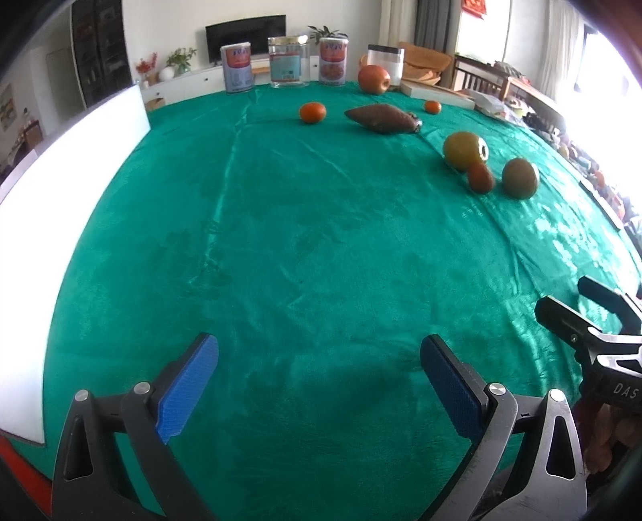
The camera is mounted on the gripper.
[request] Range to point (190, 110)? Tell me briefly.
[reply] Relative to the camera, point (190, 110) sits at a depth of 14.5 inches.
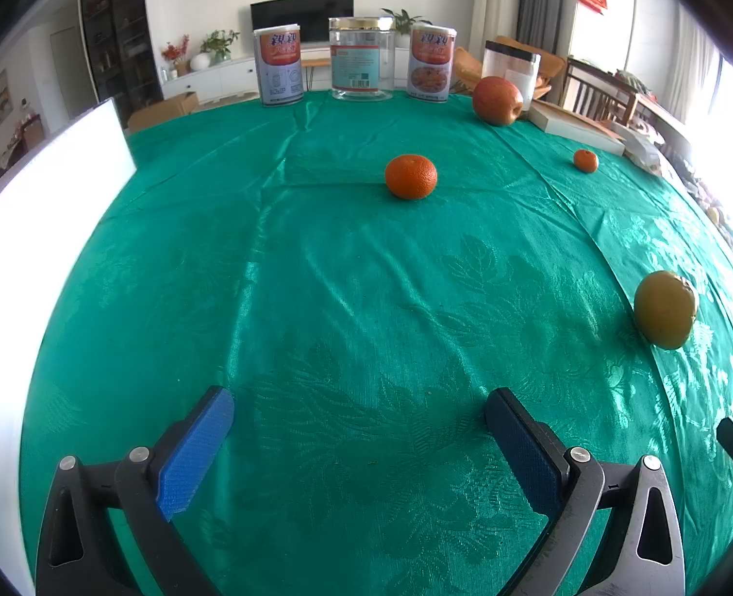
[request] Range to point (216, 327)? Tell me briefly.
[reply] Relative to the camera, point (216, 327) sits at a depth of 5.1 inches.
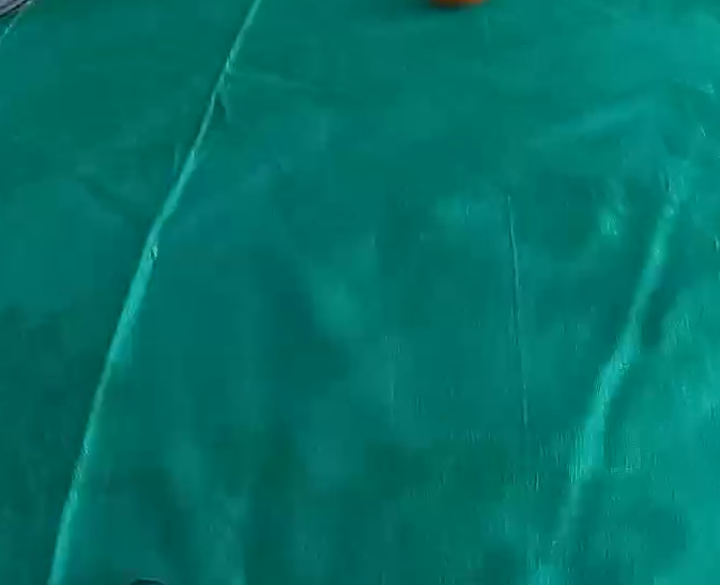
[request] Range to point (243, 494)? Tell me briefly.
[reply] Relative to the camera, point (243, 494) sits at a depth of 5.9 inches.
